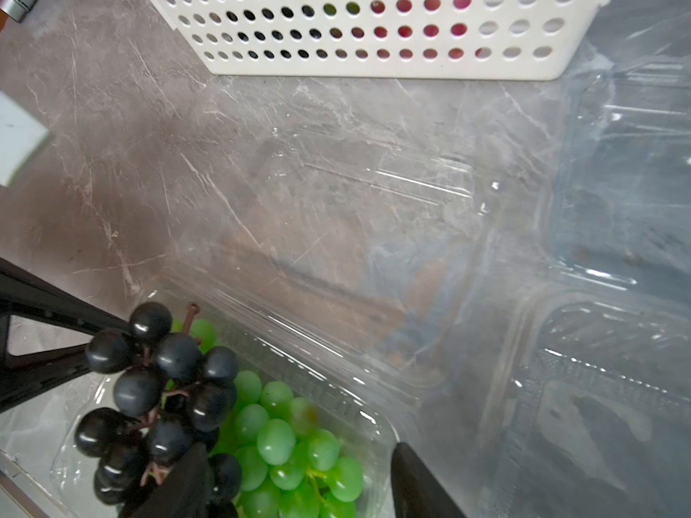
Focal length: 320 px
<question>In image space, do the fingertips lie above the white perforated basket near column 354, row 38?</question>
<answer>no</answer>
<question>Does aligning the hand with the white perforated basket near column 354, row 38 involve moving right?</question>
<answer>yes</answer>
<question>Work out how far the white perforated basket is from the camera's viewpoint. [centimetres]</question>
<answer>21 centimeters</answer>
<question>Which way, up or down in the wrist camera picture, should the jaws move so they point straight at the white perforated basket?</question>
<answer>up</answer>
